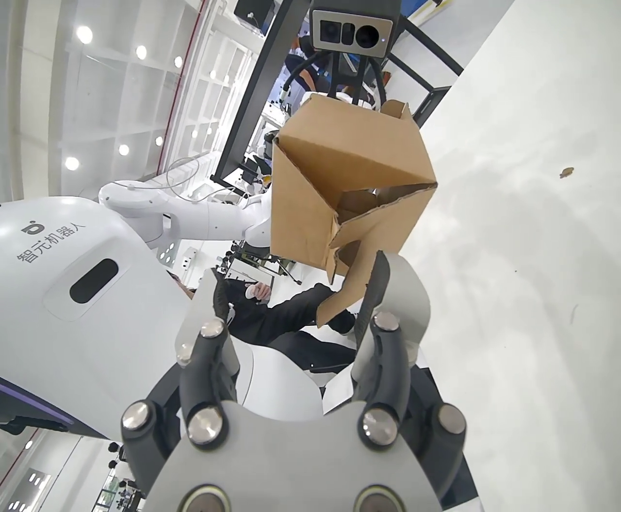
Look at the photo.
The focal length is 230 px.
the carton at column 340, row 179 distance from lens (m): 0.116
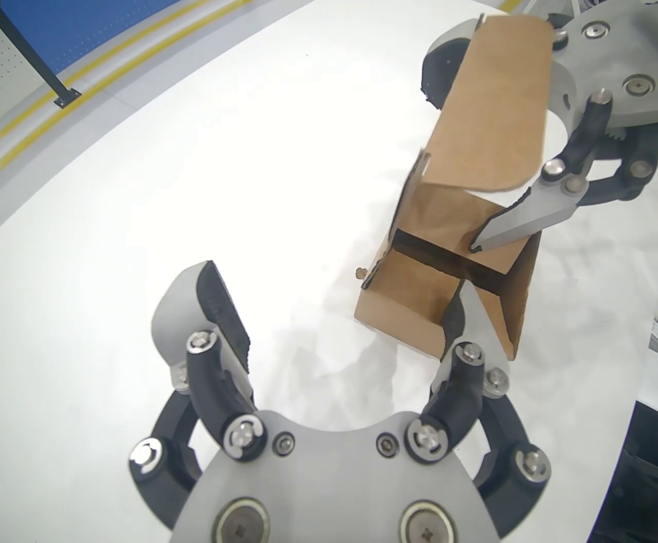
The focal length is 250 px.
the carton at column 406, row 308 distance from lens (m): 0.137
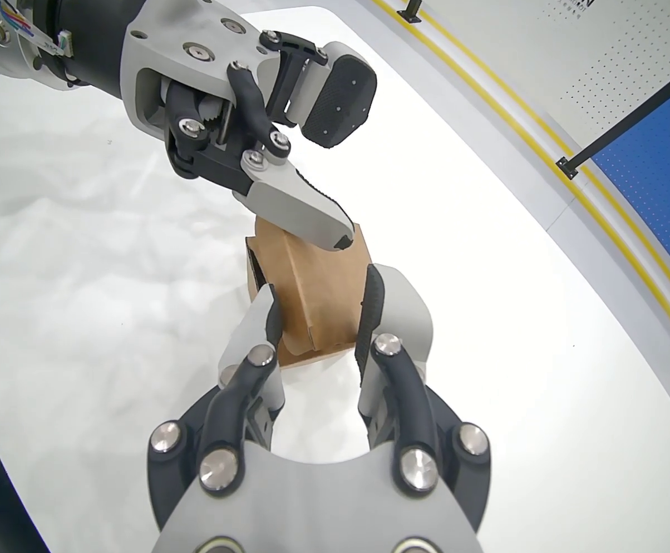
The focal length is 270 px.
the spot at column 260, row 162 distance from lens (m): 0.106
